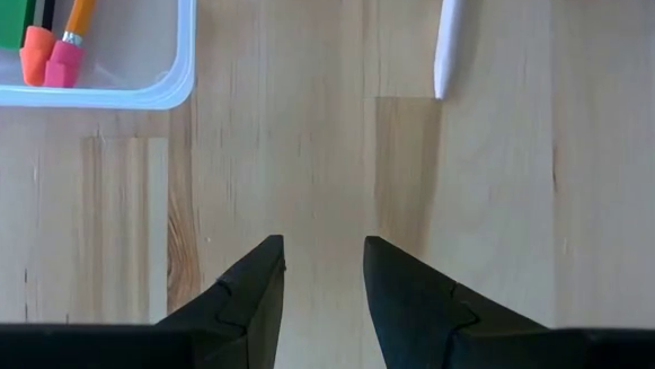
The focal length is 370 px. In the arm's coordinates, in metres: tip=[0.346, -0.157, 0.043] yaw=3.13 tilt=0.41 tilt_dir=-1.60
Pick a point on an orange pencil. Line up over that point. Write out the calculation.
Orange pencil: pixel (67, 55)
Where the gripper would land: (319, 241)
Gap right in the picture: about -0.110 m
Gap up in the picture: about 0.081 m
Picture right, in the arm's axes = (cos(yaw), sin(yaw)) = (cos(3.13), sin(3.13)) = (-1.000, 0.012)
Picture up, in the arm's axes = (-sin(yaw), cos(yaw)) = (-0.012, -1.000)
Move = gap right * picture right + gap up * picture up = -0.110 * (-1.000, 0.012) + 0.081 * (-0.012, -1.000) = (0.109, -0.082) m
Target = tip + move = (0.346, -0.157) + (0.109, -0.082) = (0.455, -0.239) m
Distance to move = sqrt(0.109^2 + (-0.082)^2) = 0.136 m
Lined up before the move (within 0.02 m)? 0.136 >= 0.02, so no
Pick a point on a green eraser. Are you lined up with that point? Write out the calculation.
Green eraser: pixel (7, 8)
Where the gripper would land: (319, 241)
Gap right in the picture: about -0.135 m
Gap up in the picture: about 0.101 m
Picture right, in the arm's axes = (cos(yaw), sin(yaw)) = (cos(3.13), sin(3.13)) = (-1.000, 0.012)
Picture up, in the arm's axes = (-sin(yaw), cos(yaw)) = (-0.012, -1.000)
Move = gap right * picture right + gap up * picture up = -0.135 * (-1.000, 0.012) + 0.101 * (-0.012, -1.000) = (0.134, -0.103) m
Target = tip + move = (0.346, -0.157) + (0.134, -0.103) = (0.480, -0.260) m
Distance to move = sqrt(0.134^2 + (-0.103)^2) = 0.169 m
Lined up (within 0.02 m)? 0.169 >= 0.02, so no
